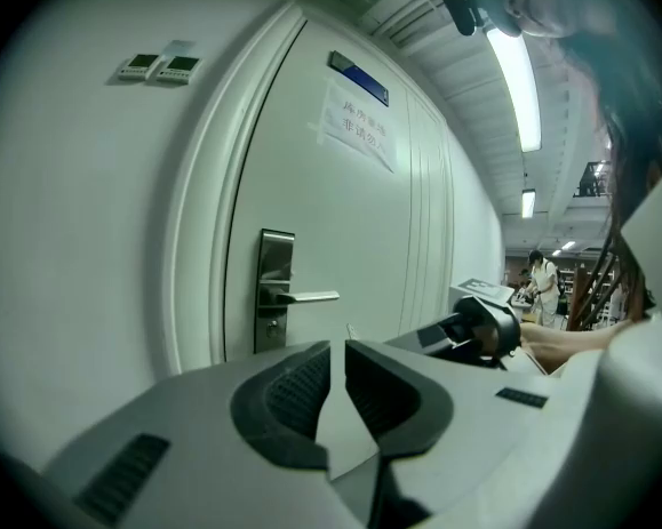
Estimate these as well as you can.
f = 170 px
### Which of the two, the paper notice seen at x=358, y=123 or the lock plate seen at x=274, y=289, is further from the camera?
The paper notice

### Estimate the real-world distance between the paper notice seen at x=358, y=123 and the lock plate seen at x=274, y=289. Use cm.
54.4 centimeters

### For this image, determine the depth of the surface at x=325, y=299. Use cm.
35.2 centimeters

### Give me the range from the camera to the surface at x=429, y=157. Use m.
0.707 meters

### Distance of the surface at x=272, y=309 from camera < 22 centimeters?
No

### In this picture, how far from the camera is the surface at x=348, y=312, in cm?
47.9 centimeters

